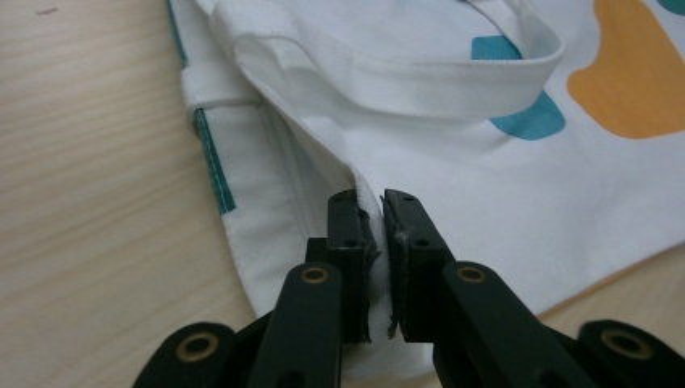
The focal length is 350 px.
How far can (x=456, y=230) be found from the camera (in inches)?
5.95

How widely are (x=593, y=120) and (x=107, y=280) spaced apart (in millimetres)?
267

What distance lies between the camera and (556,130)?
0.203m

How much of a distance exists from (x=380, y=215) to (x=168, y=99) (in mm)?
124

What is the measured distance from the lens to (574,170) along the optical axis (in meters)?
0.190

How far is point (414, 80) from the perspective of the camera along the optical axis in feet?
0.592

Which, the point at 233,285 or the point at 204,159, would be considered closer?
the point at 233,285

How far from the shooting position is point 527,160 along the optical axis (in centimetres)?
18.6

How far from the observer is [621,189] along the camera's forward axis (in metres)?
0.190

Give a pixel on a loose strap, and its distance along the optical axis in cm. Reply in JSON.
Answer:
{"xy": [420, 76], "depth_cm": 18.1}

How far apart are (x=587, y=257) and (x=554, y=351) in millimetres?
141

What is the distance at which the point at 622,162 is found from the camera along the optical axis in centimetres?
20.2

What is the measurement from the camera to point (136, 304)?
4.53 inches

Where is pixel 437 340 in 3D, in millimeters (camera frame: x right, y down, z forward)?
(21, 31, 74)

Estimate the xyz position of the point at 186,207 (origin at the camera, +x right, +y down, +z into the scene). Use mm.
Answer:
(-61, 6, 137)

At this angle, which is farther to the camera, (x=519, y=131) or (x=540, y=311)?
(x=519, y=131)

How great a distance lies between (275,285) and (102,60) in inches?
5.63

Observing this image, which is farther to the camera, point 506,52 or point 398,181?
point 506,52
